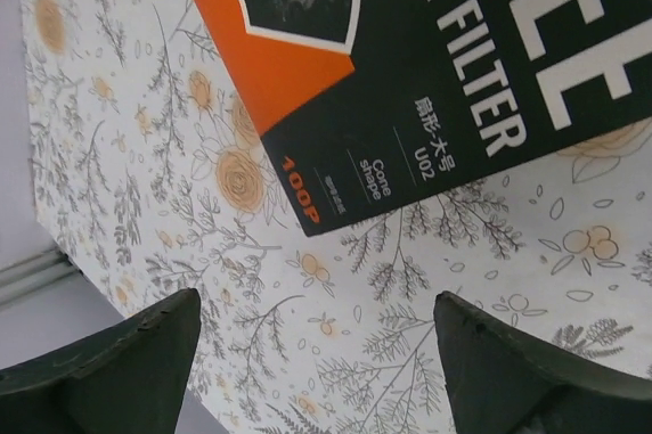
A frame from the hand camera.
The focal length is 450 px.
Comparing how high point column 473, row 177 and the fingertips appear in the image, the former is higher.
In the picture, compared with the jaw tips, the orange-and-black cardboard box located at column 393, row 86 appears higher.
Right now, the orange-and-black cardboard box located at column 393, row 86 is 7 cm from the gripper tips.
